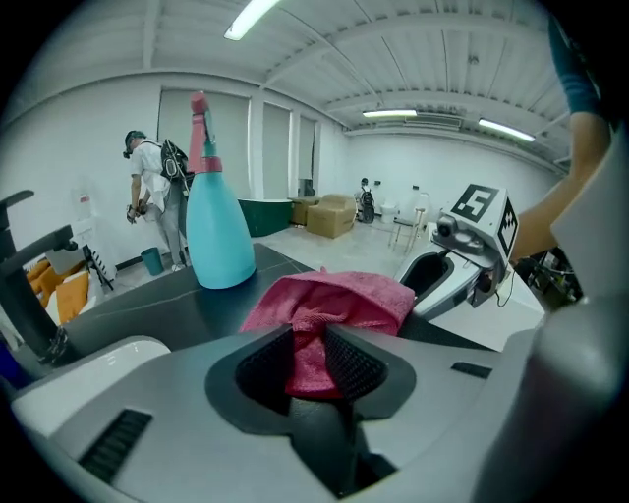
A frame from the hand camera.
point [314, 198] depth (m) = 3.15
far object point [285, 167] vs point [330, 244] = point [285, 167]
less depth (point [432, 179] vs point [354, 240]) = point [354, 240]
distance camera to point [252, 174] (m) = 2.67
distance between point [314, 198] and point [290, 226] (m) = 0.80
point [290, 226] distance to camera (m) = 3.13
